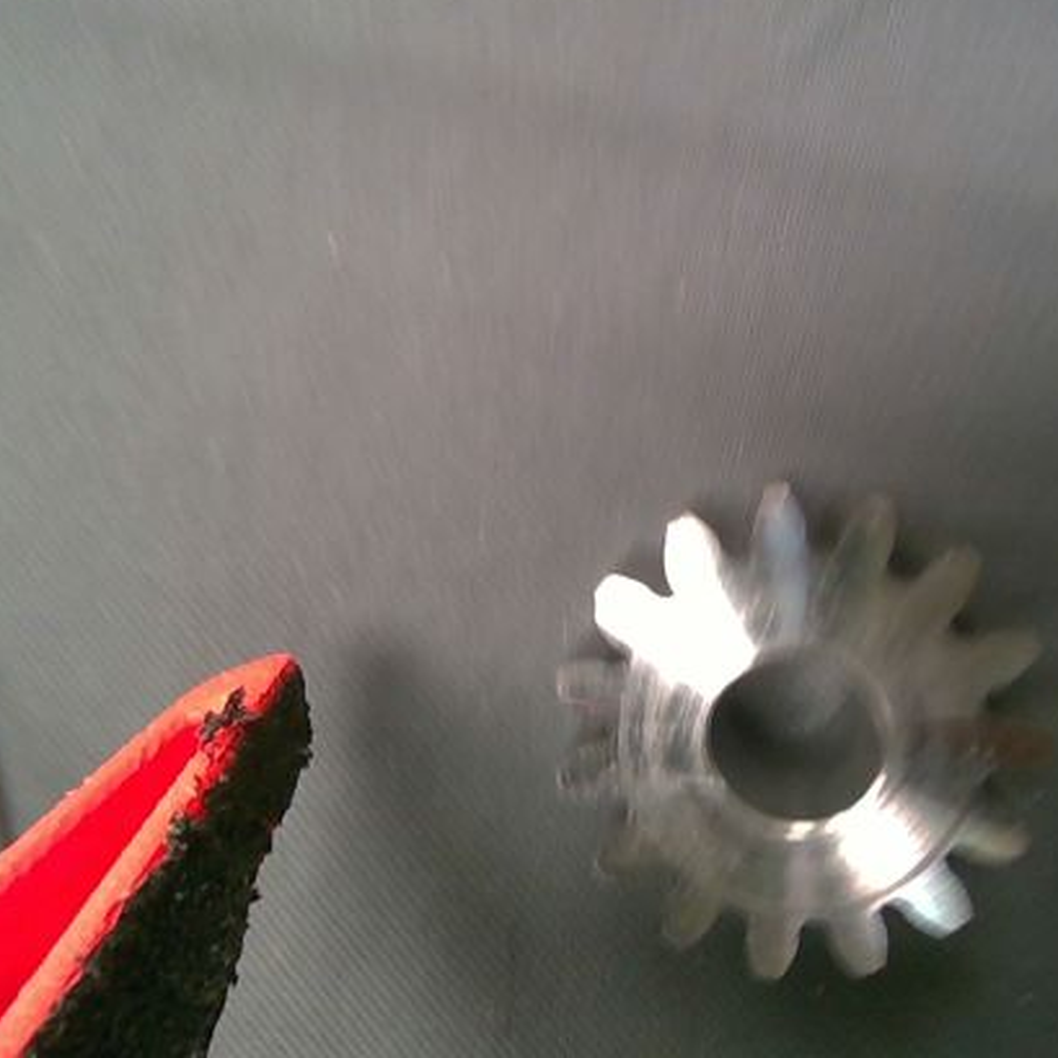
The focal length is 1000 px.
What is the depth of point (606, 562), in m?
0.11
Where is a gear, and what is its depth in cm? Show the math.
Pixel: (785, 746)
Endpoints: (781, 977), (805, 528)
Span in the image = √((805 − 781)² + (977 − 528)²) = 450 px
Physical span ≈ 4.4 cm
Distance = focal length × physical span ÷ span in the image = 1000 × 4.4 ÷ 450 = 9.8 cm
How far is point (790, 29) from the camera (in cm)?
10.9
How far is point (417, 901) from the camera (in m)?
0.11
